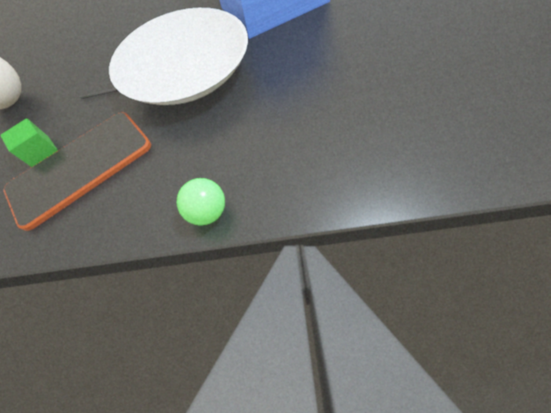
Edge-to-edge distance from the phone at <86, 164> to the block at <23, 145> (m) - 0.007 m
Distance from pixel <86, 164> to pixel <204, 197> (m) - 0.160 m
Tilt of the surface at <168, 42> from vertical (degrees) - 54°
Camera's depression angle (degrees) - 62°
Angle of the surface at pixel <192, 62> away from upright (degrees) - 90°
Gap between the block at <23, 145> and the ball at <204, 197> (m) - 0.184 m
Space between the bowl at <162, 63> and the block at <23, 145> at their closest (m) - 0.092 m
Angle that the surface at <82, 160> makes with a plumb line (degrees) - 90°
